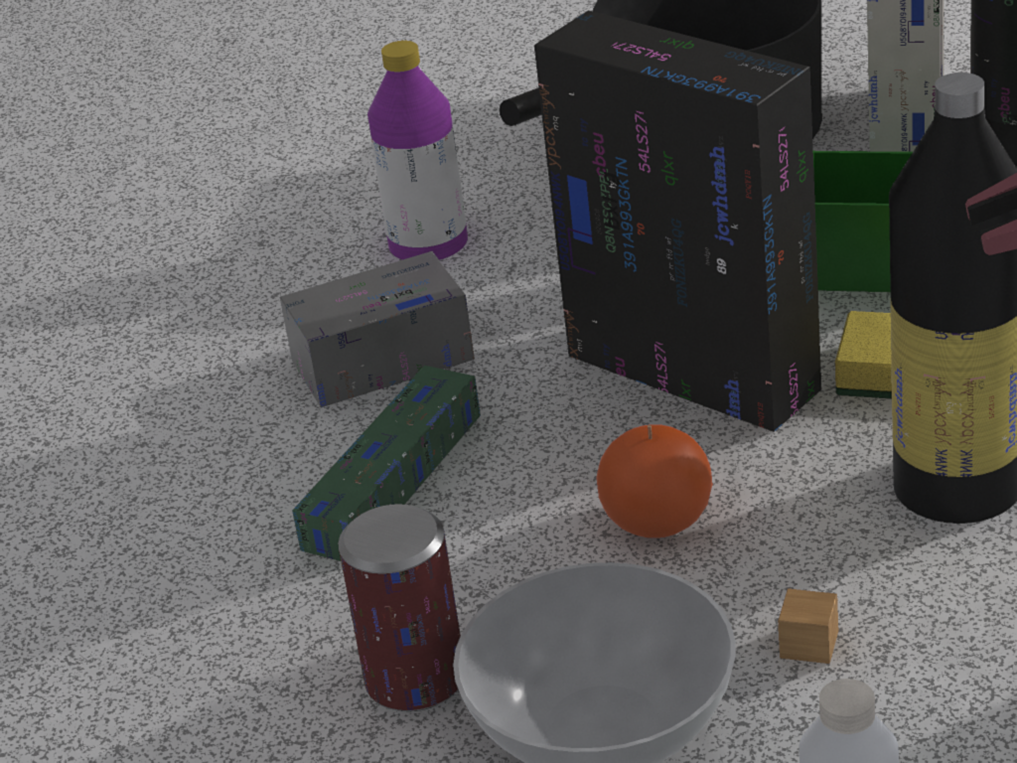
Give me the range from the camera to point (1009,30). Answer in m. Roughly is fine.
I'd estimate 1.9 m.
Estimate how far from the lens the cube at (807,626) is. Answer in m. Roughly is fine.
It's roughly 1.4 m from the lens.
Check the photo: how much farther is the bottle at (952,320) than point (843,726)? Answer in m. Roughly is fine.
It's 0.2 m farther away.
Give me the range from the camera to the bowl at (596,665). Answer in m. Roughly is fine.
1.5 m.
